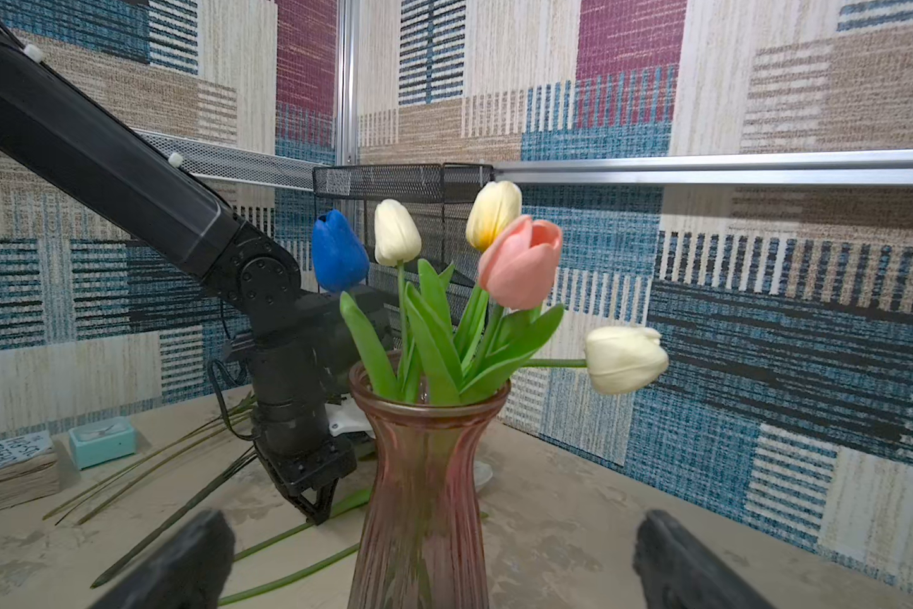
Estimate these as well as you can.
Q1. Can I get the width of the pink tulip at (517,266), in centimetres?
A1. 3.1 centimetres, roughly.

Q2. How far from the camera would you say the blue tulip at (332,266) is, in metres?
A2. Depth: 0.259 metres.

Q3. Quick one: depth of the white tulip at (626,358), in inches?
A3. Around 9.6 inches.

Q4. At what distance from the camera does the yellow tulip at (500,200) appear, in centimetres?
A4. I'd say 26.9 centimetres.

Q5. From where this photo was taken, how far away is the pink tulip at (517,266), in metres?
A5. That's 0.179 metres.

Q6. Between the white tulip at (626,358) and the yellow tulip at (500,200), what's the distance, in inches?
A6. I'd say 4.6 inches.

